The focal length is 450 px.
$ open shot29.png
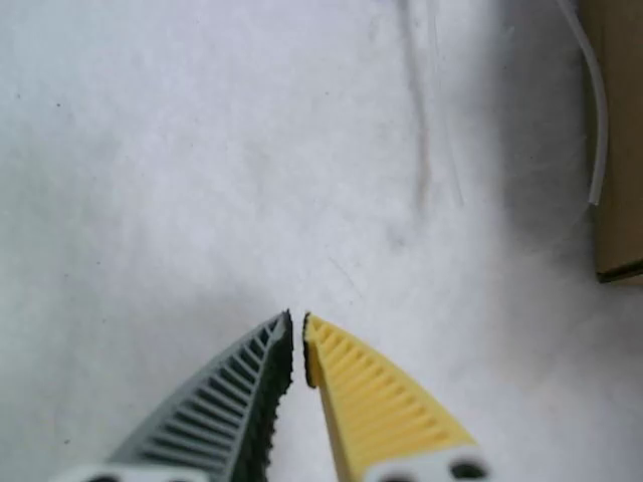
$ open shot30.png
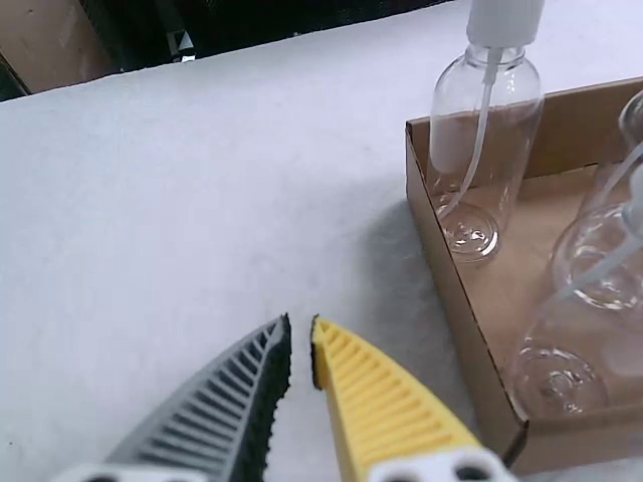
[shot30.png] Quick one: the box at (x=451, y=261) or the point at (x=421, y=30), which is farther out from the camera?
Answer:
The point at (x=421, y=30), I'd say.
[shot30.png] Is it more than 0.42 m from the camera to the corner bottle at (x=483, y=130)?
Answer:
no
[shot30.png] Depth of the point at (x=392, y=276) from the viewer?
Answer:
It's about 0.228 m away.
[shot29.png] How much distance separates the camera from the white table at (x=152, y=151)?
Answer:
Roughly 0.175 m.
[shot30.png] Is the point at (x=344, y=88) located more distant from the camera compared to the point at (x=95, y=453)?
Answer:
yes
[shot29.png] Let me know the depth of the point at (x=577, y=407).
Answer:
I'd say 0.146 m.
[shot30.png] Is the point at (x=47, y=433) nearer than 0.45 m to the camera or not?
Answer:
yes
